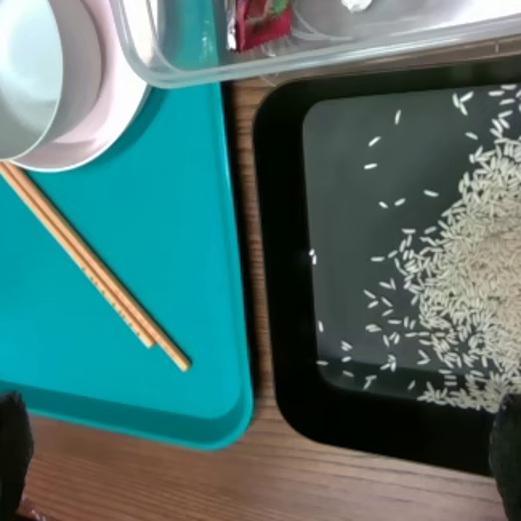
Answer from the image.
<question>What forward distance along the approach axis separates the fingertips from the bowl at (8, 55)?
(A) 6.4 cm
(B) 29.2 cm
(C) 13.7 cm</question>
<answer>B</answer>
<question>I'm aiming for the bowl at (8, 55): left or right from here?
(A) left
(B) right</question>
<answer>A</answer>
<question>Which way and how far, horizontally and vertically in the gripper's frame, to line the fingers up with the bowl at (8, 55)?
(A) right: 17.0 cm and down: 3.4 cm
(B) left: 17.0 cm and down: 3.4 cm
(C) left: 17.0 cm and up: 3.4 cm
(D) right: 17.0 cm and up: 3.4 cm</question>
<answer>C</answer>
